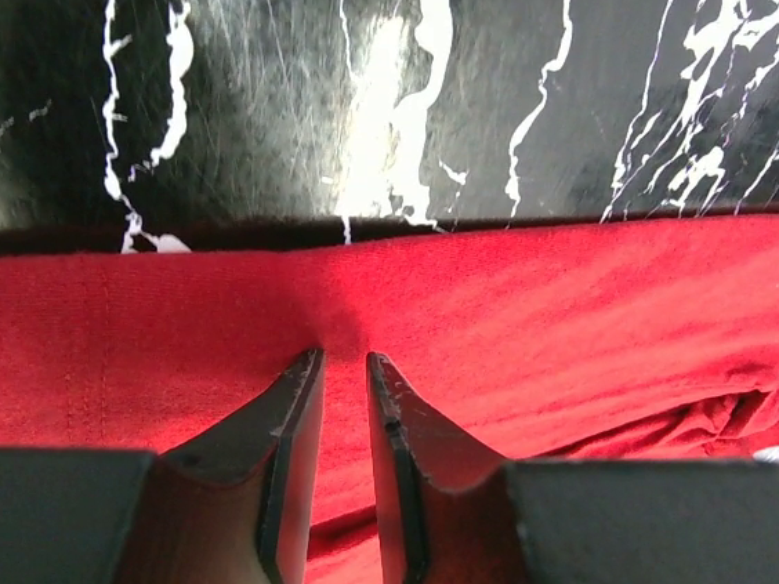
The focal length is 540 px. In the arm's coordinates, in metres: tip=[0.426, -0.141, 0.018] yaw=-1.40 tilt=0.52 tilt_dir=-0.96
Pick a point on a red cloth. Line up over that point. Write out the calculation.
Red cloth: pixel (631, 338)
Spot straight below the gripper: (335, 354)
Error right in the picture ≈ 0.142 m
Error up in the picture ≈ -0.049 m, ignoring height (the point only appears above the landing spot because of the viewpoint)
Picture right, in the arm's axes = (cos(yaw), sin(yaw)) = (cos(-1.40), sin(-1.40)) = (0.170, -0.985)
Picture up, in the arm's axes = (-sin(yaw), cos(yaw)) = (0.985, 0.170)
Move = error right × picture right + error up × picture up = 0.142 × (0.170, -0.985) + (-0.049) × (0.985, 0.170) = (-0.024, -0.148) m
Goal = tip + move = (0.426, -0.141) + (-0.024, -0.148) = (0.402, -0.289) m
Distance to move = √((-0.024)² + (-0.148)²) = 0.150 m
Lined up before moving (within 0.02 m)? 0.150 ≥ 0.02, so no
